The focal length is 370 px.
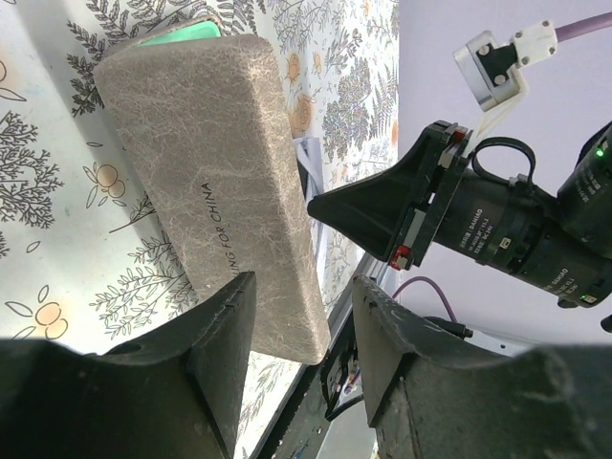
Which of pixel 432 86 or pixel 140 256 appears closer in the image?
pixel 140 256

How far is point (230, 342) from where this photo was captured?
10.2 centimetres

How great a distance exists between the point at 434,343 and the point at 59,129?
0.150 meters

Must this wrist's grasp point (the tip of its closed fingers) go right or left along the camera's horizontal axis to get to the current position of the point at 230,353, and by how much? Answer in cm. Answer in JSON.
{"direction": "left", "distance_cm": 1.9}

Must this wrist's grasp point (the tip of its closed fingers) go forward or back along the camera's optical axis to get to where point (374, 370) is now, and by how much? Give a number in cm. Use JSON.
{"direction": "back", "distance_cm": 4.6}

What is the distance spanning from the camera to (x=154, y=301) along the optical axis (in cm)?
19.6

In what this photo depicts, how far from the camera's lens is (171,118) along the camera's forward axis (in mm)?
133

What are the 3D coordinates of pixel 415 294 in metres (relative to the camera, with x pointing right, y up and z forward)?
(0.242, -0.137, 0.834)

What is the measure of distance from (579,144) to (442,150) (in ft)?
1.535

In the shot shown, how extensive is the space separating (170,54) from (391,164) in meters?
0.528

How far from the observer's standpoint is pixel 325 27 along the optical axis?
33.0 cm

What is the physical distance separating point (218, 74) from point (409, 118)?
571 millimetres

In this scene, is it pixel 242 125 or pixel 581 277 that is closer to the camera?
pixel 242 125

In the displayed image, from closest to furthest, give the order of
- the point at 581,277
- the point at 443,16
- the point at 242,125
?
the point at 242,125 < the point at 581,277 < the point at 443,16

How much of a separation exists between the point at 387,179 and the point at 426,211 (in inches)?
1.44

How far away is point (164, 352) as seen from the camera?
0.230 ft

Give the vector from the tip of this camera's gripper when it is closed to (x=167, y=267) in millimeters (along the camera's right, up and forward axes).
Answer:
(-74, 1, 52)

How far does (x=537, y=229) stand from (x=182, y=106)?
0.696 feet

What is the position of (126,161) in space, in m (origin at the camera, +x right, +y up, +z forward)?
(-0.083, 0.033, 0.169)

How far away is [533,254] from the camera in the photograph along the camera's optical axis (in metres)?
0.227

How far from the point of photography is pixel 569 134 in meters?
0.556

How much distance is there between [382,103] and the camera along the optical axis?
0.524m

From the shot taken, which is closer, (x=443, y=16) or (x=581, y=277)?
(x=581, y=277)

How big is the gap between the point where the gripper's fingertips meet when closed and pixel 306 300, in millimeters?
22

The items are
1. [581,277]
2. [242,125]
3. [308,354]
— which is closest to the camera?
[242,125]

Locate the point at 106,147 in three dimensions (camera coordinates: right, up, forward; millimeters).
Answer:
(-86, 37, 159)

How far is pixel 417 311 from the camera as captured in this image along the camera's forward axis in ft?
2.780
